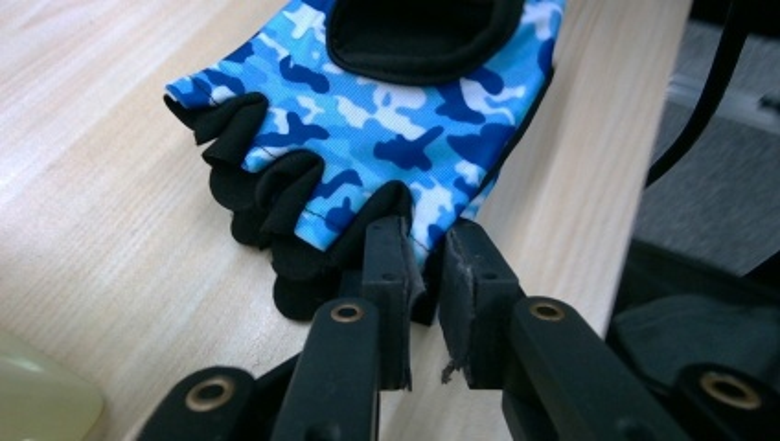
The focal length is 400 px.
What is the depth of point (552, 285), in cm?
12.3
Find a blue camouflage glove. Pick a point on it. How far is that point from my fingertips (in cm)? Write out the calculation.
Where the fingertips would meet: at (424, 247), depth ≈ 11.4 cm
Blue camouflage glove: at (365, 109), depth ≈ 9.5 cm
Forward = object depth - fingertip depth = 9.5 - 11.4 = -1.9 cm
Right of the fingertips ≈ -1.6 cm
Down from the fingertips ≈ -3.4 cm
Straight-line distance = sqrt(forward^2 + right^2 + down^2) = sqrt((-1.9)^2 + (-1.6)^2 + (-3.4)^2) = 4.2 cm
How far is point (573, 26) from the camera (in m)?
0.178
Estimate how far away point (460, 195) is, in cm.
9.0
